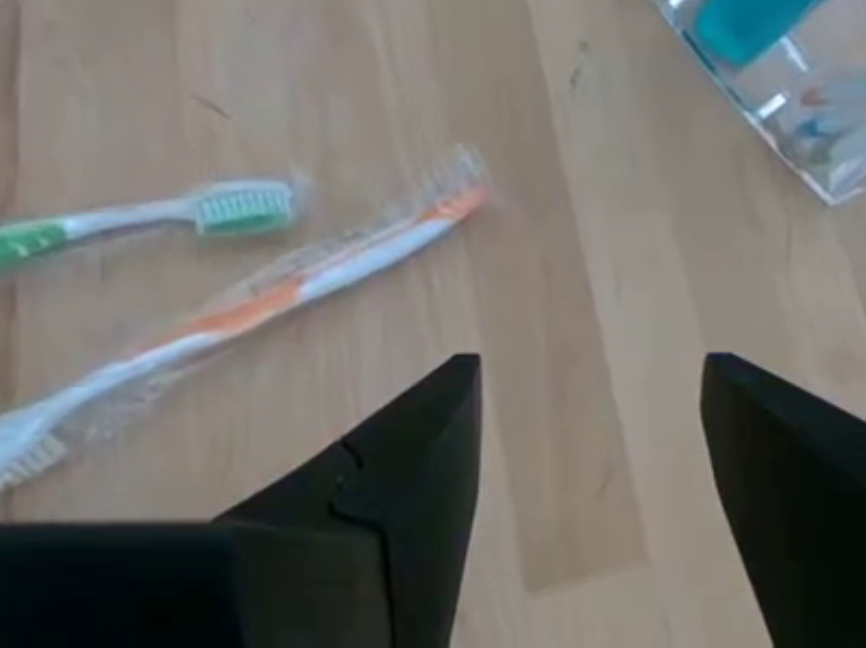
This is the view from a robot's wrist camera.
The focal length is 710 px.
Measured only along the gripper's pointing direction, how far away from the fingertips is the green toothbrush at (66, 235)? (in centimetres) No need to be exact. 10 centimetres
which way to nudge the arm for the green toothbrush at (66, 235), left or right Left
